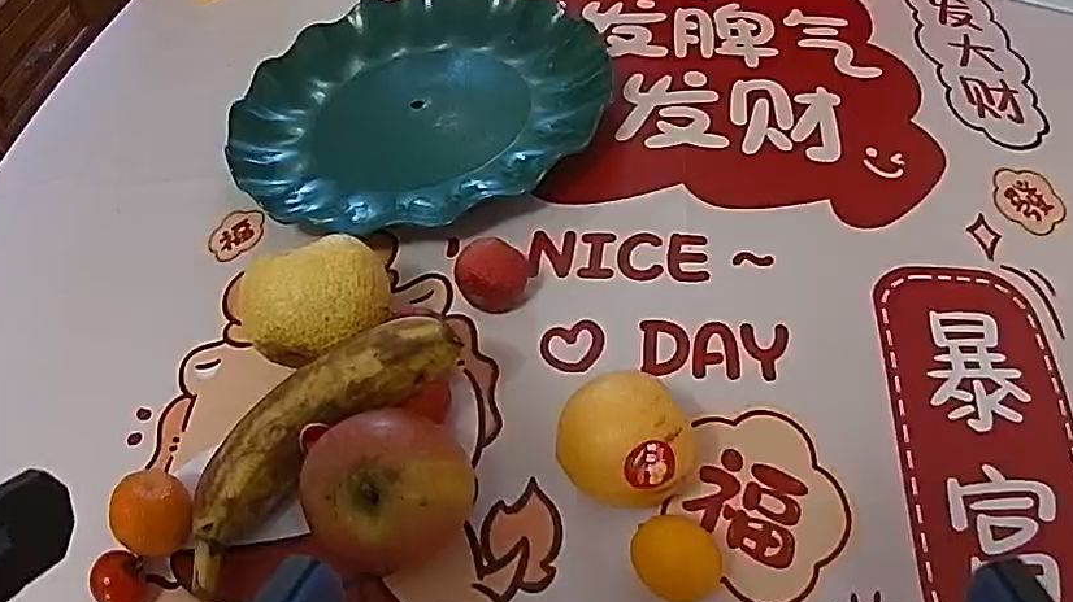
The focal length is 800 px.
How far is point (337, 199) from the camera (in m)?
0.414
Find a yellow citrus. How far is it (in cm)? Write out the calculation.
Pixel: (622, 440)
Endpoints: (584, 383), (665, 502)
Size in the image = √((665 - 584)² + (502 - 383)²) = 144 px
Physical size ≈ 5.6 cm
Depth = focal length × physical size / size in the image = 800 × 5.6 / 144 = 31.1 cm
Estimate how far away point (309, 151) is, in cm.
44.4
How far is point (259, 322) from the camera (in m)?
0.315
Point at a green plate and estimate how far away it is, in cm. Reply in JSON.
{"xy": [302, 122], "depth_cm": 45.8}
